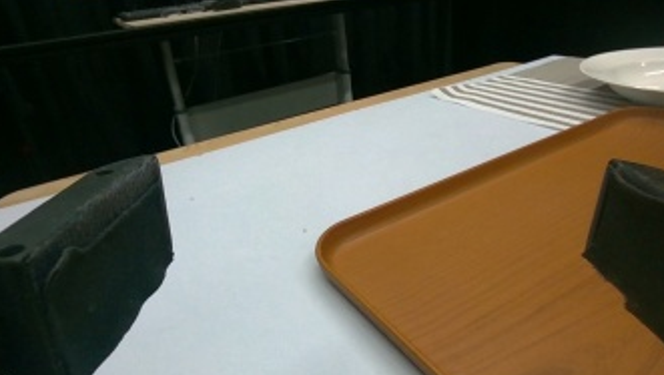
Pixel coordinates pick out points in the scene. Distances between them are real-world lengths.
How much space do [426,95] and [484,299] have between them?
40.6 centimetres

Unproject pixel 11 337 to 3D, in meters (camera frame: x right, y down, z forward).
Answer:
(-0.045, 0.021, 0.062)

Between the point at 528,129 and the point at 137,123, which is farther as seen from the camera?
the point at 137,123

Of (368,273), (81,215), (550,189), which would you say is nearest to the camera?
(81,215)

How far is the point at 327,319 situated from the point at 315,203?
128 millimetres

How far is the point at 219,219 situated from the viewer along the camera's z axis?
33.2cm

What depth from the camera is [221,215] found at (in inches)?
13.25

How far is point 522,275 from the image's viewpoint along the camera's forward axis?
0.23 metres

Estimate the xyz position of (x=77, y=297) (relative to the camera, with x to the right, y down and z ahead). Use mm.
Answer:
(-39, 17, 67)

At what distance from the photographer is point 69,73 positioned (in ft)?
5.31

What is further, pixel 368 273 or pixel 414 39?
pixel 414 39

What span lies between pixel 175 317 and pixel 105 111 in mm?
1708

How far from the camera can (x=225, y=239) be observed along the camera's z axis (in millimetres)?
306

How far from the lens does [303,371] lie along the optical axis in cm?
19.6

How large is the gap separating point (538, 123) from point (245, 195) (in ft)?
1.01

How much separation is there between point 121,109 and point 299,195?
5.325 ft

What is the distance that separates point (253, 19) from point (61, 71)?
83.8cm

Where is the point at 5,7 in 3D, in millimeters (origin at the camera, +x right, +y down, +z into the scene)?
(-1186, -656, 1618)

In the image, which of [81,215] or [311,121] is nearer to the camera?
[81,215]

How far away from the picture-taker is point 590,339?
191mm

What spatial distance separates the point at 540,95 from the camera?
0.53 metres

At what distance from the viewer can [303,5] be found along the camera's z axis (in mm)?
1294

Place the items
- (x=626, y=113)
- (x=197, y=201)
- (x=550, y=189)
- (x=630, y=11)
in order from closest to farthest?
(x=550, y=189)
(x=197, y=201)
(x=626, y=113)
(x=630, y=11)
